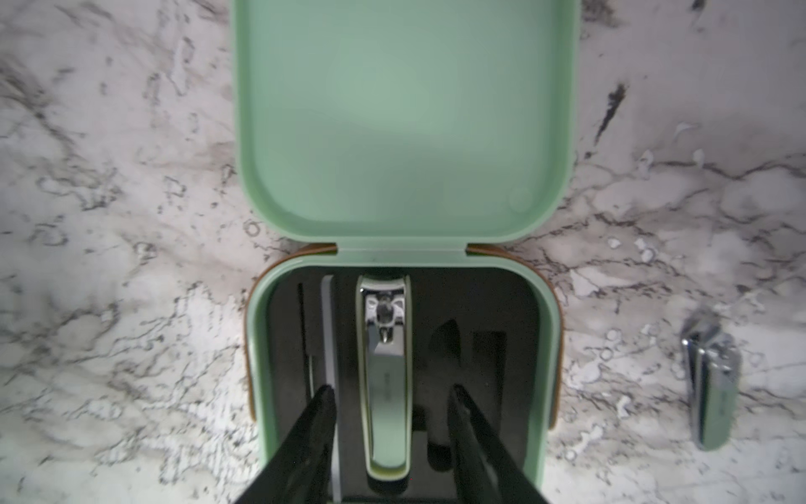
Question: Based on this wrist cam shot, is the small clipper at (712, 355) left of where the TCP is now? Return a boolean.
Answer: false

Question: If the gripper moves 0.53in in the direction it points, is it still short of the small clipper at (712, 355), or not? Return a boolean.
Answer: true

